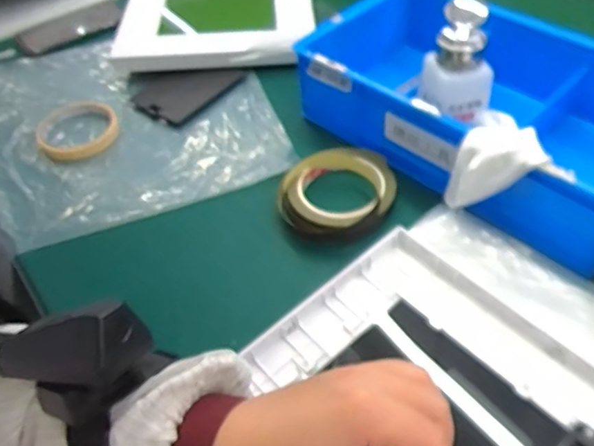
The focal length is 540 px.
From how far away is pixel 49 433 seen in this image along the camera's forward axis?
25.9 cm

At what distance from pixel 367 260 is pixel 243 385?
0.185 meters

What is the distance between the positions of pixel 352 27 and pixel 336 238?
258 millimetres

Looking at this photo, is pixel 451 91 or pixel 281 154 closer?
pixel 451 91

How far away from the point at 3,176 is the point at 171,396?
43.7cm

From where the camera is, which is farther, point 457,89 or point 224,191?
point 224,191

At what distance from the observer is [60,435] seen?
0.851 feet

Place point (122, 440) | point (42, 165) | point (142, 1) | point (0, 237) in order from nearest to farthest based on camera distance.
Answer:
point (122, 440)
point (0, 237)
point (42, 165)
point (142, 1)

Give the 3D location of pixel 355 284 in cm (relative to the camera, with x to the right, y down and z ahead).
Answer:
(4.7, 4.9, 42.8)

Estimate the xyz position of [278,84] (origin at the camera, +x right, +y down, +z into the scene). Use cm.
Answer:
(-2.2, -16.4, 64.2)

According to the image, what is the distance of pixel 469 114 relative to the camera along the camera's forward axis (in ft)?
1.517

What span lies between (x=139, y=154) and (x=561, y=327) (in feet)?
1.440

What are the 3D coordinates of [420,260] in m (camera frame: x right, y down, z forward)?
(0.101, 0.030, 0.434)

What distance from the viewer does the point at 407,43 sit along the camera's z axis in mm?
649

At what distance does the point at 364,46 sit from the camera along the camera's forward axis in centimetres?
62.4

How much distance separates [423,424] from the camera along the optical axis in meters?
0.228

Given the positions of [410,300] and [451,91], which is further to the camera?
[451,91]

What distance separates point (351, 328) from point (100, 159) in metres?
0.343

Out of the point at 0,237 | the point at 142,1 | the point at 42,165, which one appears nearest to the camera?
the point at 0,237

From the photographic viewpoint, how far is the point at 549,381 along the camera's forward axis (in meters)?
0.360

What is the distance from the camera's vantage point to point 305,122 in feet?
1.937

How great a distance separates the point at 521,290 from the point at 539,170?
3.63 inches

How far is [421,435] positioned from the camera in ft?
0.736
